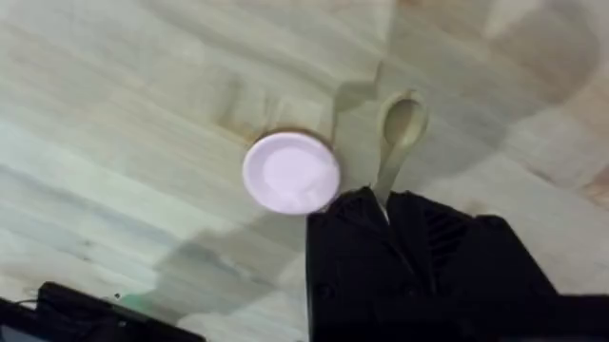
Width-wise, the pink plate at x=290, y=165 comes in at 0.079 m.
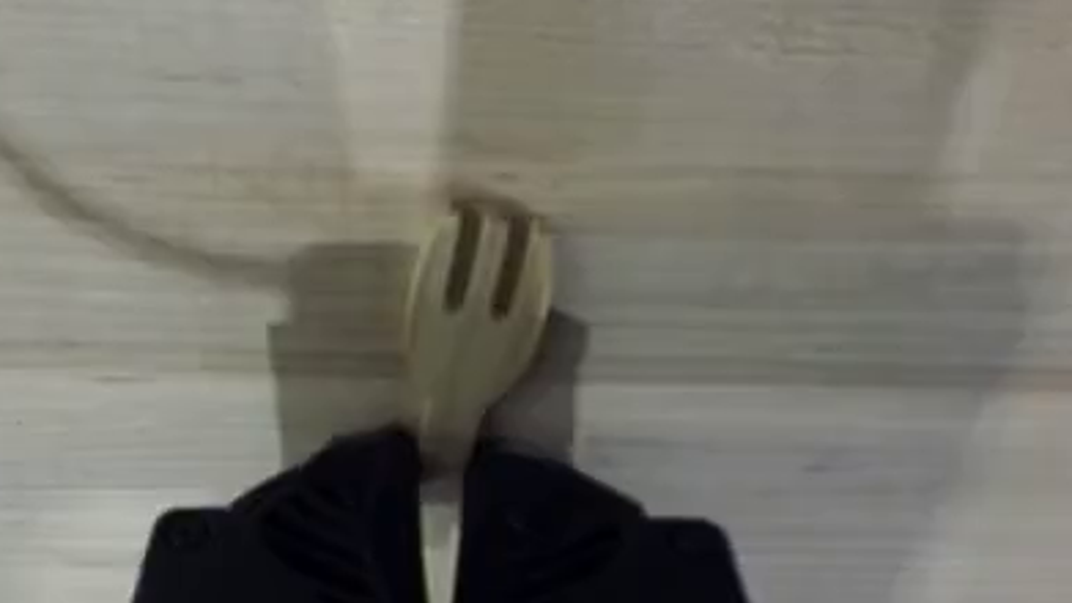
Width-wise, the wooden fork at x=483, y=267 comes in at 0.024 m.
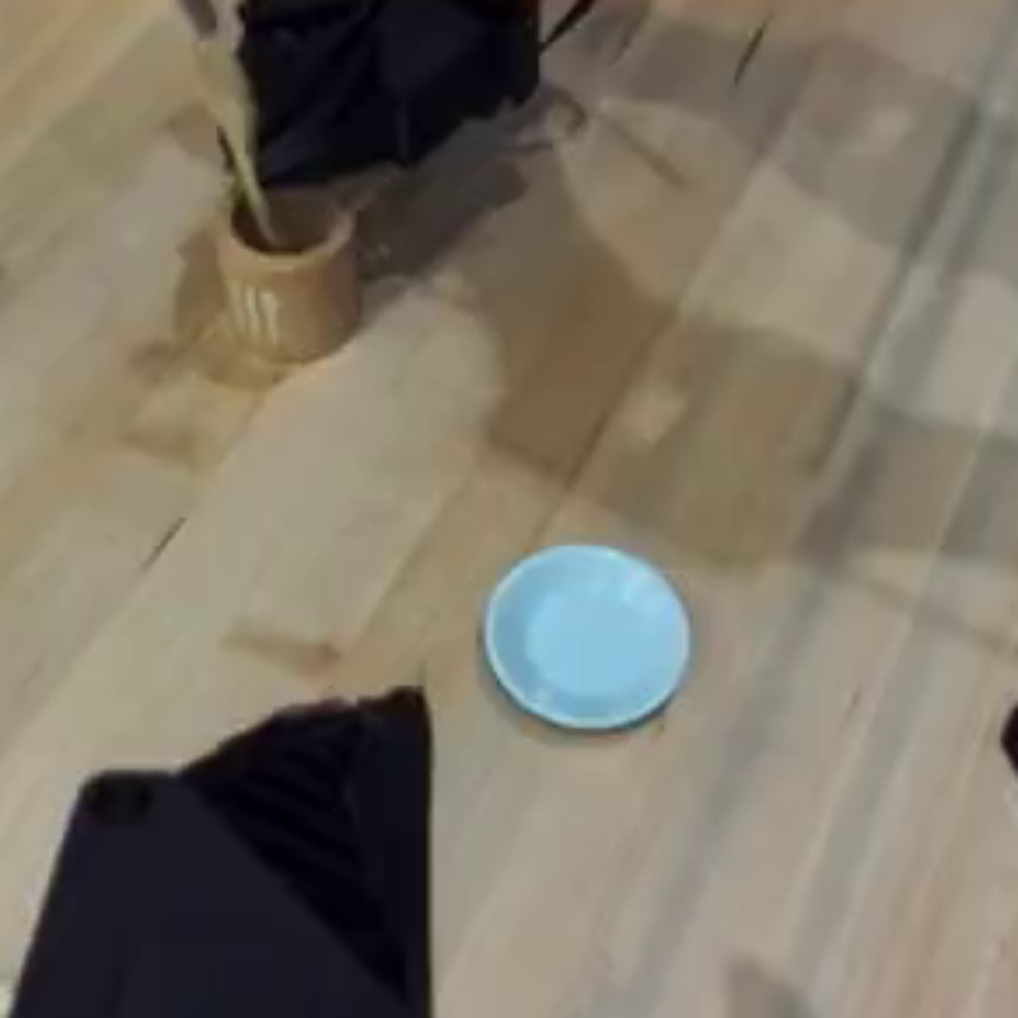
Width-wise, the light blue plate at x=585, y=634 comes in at 0.080 m.
